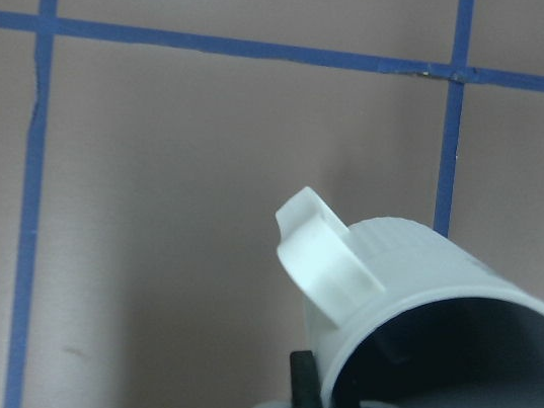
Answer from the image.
Prompt: Work out how far point x=75, y=89 is from the camera's viewpoint. Measure in m.
Response: 0.270 meters.

Prompt: What is the depth value of point x=46, y=17 in m?
Response: 0.269 meters.

Prompt: Camera distance of point x=429, y=173 in m?
Response: 0.287 meters.

Prompt: How long would a straight line from point x=77, y=154 to point x=252, y=327 be in m?
Response: 0.143 meters.

Prompt: the depth at point x=494, y=124 in m?
Response: 0.290 meters.

